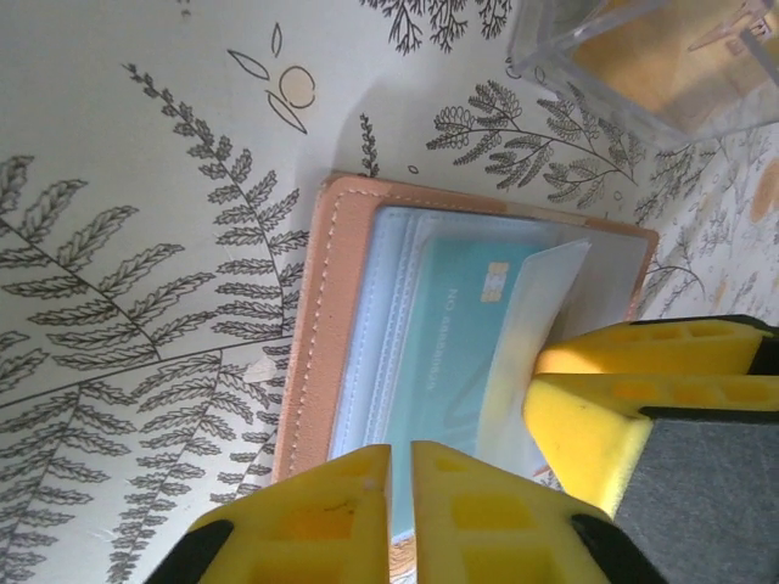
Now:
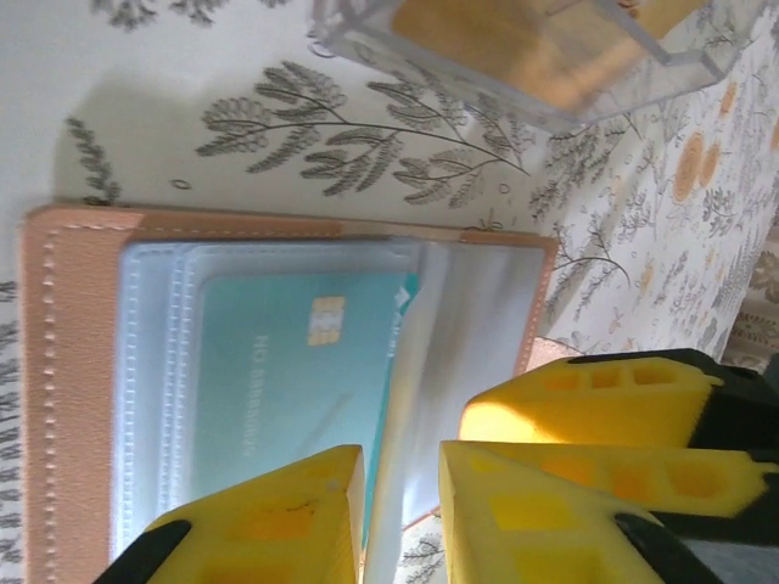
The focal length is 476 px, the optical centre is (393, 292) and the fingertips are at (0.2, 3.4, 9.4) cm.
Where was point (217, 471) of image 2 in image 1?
[408, 399]
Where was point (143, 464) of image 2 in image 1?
[364, 384]
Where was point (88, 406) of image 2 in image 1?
[336, 333]
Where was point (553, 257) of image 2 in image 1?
[650, 260]
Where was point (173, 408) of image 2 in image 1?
[391, 341]
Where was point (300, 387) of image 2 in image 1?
[469, 336]
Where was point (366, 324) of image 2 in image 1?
[518, 289]
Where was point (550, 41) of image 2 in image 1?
[685, 71]
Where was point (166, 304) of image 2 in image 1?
[398, 256]
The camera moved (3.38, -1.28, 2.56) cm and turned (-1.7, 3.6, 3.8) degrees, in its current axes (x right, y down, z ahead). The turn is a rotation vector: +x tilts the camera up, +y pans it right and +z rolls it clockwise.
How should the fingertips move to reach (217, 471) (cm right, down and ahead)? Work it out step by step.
Match in image 1: (408, 399)
Lens distortion: small
Without the rotation = (408, 399) rotated by (1.7, -3.6, -3.8) degrees = (385, 384)
Disparity in x = 385 − 217 = 168 px
Pixels from centre = 385 − 393 = -8 px
Depth = (focal length × move right − pixels from centre × move ahead) / disparity = (476 × 3.38 − (-8) × 2.56) / 168 = (1608.88 − (-20.48)) / 168 = 1629.36 / 168 = 9.7 cm
Right of the camera = (x − centre x) × depth / focal length = (217 − 393) × 9.7 / 476 = -3.6 cm
Down from the camera = (y − centre y) × depth / focal length = (471 − 292) × 9.7 / 476 = 3.6 cm
Offset = (right, down, depth) − fingertips = (-3.6, 3.6, 9.7) − (0.2, 3.4, 9.4) = (-3.8, 0.2, 0.3) cm
Between the fingers? maybe
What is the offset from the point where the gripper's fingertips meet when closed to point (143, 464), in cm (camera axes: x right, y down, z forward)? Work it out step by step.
Match in image 1: (364, 384)
Lens distortion: small
Without the rotation = (364, 384) rotated by (1.7, -3.6, -3.8) degrees = (340, 373)
Disparity in x = 340 − 143 = 197 px
Pixels from centre = 340 − 393 = -53 px
Depth = (focal length × move right − pixels from centre × move ahead) / disparity = (476 × 3.38 − (-53) × 2.56) / 197 = (1608.88 − (-135.68)) / 197 = 1744.56 / 197 = 8.9 cm
Right of the camera = (x − centre x) × depth / focal length = (143 − 393) × 8.9 / 476 = -4.7 cm
Down from the camera = (y − centre y) × depth / focal length = (464 − 292) × 8.9 / 476 = 3.2 cm
Offset = (right, down, depth) − fingertips = (-4.7, 3.2, 8.9) − (0.2, 3.4, 9.4) = (-4.9, -0.2, -0.5) cm
Between the fingers? maybe
